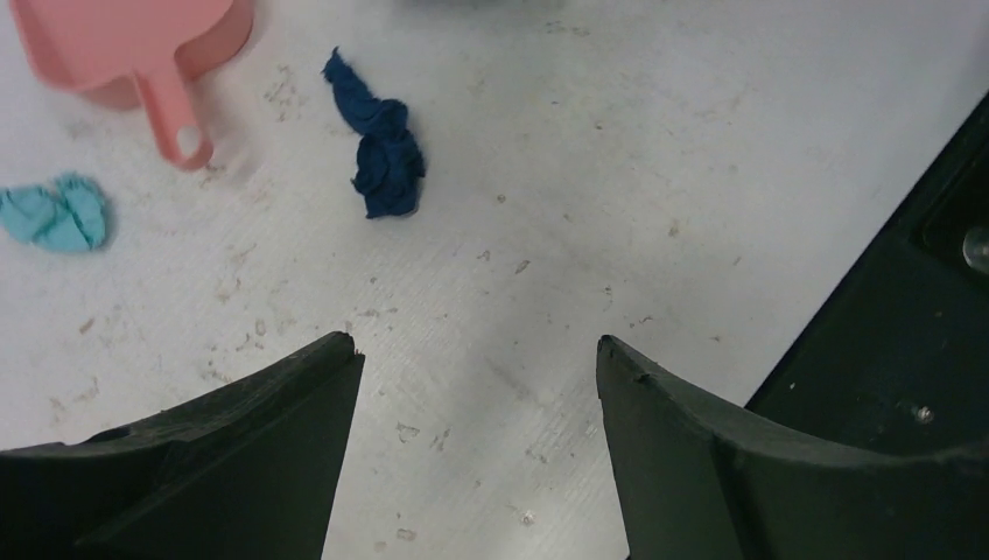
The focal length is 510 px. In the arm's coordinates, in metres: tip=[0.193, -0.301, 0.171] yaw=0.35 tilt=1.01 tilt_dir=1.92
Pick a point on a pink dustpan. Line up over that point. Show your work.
Pink dustpan: pixel (111, 41)
Spot straight below the gripper: (484, 348)
Gap right in the picture ~ -0.250 m
Gap up in the picture ~ 0.199 m
Picture right, in the arm's axes = (cos(yaw), sin(yaw)) = (cos(0.35), sin(0.35)) = (0.939, 0.343)
Picture up, in the arm's axes = (-sin(yaw), cos(yaw)) = (-0.343, 0.939)
Move = gap right * picture right + gap up * picture up = -0.250 * (0.939, 0.343) + 0.199 * (-0.343, 0.939) = (-0.303, 0.101) m
New position = tip + move = (0.193, -0.301) + (-0.303, 0.101) = (-0.110, -0.200) m
Distance to move = sqrt((-0.303)**2 + 0.101**2) = 0.319 m
Already lined up (within 0.02 m)? 0.319 >= 0.02, so no
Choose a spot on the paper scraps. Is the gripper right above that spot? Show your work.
Paper scraps: pixel (385, 163)
Spot straight below the gripper: (484, 348)
Gap right in the picture ~ -0.060 m
Gap up in the picture ~ 0.109 m
Picture right, in the arm's axes = (cos(yaw), sin(yaw)) = (cos(0.35), sin(0.35)) = (0.939, 0.343)
Picture up, in the arm's axes = (-sin(yaw), cos(yaw)) = (-0.343, 0.939)
Move = gap right * picture right + gap up * picture up = -0.060 * (0.939, 0.343) + 0.109 * (-0.343, 0.939) = (-0.094, 0.082) m
New position = tip + move = (0.193, -0.301) + (-0.094, 0.082) = (0.099, -0.219) m
Distance to move = sqrt((-0.094)**2 + 0.082**2) = 0.125 m
Lined up (within 0.02 m)? 0.125 >= 0.02, so no
